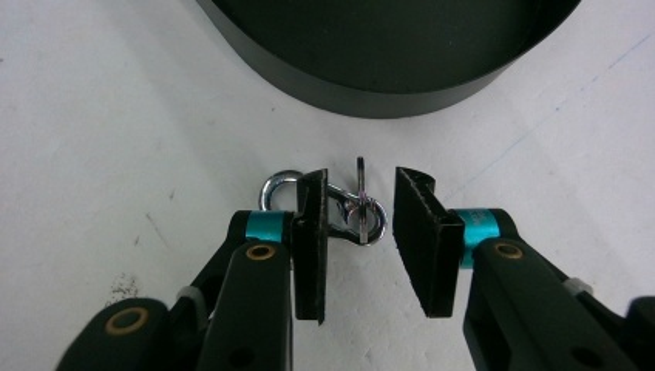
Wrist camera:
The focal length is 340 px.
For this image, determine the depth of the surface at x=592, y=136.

5.6 inches

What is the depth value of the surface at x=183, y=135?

5.1 inches

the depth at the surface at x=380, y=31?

5.5 inches

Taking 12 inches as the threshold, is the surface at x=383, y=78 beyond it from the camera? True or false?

false

